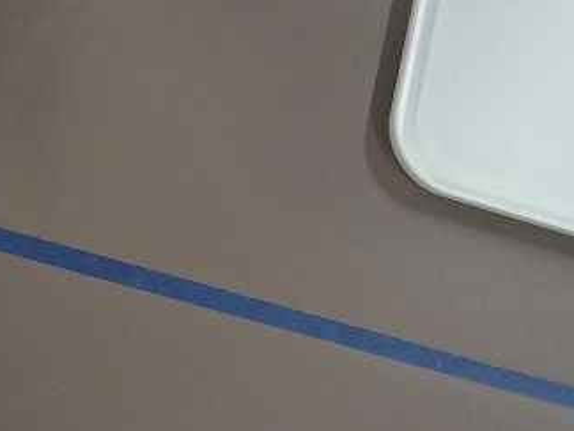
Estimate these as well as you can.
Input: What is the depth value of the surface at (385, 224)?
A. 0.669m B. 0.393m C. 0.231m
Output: B.
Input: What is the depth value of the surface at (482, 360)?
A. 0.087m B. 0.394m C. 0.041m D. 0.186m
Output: B.
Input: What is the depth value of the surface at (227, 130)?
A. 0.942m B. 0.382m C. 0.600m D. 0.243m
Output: B.
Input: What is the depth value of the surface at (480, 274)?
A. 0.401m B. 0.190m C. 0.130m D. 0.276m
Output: A.
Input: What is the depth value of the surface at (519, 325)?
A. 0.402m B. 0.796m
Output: A.
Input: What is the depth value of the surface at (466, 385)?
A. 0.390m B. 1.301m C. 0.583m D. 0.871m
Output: A.
